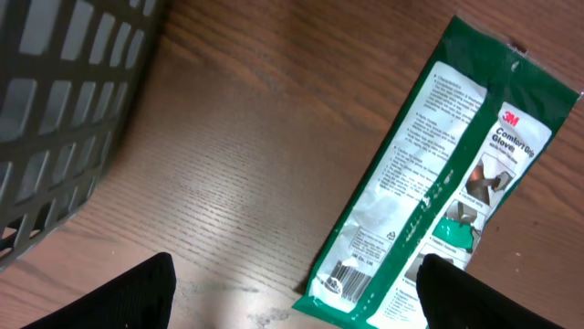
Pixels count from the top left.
Question: Which one is farther, camera-wise: the green pack at column 429, row 174 or the surface at column 80, row 131?
Answer: the green pack at column 429, row 174

Question: how far between the green pack at column 429, row 174 and the surface at column 123, row 45
Use mm. No need to be exact. Don't use digits.
Answer: two hundred fifty millimetres

Question: What's the z-distance of the surface at column 516, row 77 from the camera, in mm? No need to be exact. Don't use digits.
Answer: two hundred fifty-six millimetres

Question: I'd like to know which is nearer the camera: the surface at column 123, row 45 or the surface at column 252, row 209.
Answer: the surface at column 123, row 45

Question: Estimate depth: the surface at column 478, row 22. Use mm. No need to be exact. Don't use digits.
Answer: two hundred fifty millimetres

Question: Depth to the surface at column 453, row 46, please. Use mm. No need to be exact. Don't use digits.
Answer: two hundred fifty-one millimetres

Question: What's the depth of the surface at column 233, row 77 in this frame, in mm? No need to be exact. Don't use digits.
Answer: two hundred fifty-one millimetres

